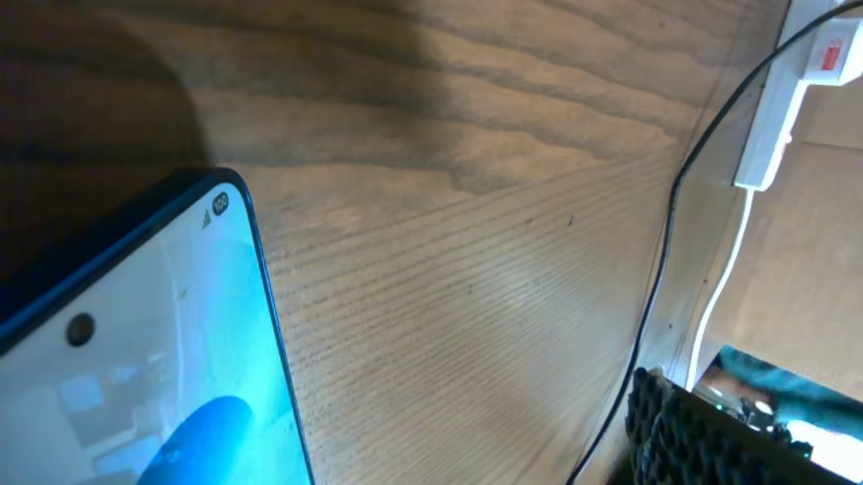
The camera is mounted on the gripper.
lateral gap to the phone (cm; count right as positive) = -4.4
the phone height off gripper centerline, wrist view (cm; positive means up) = 2.1
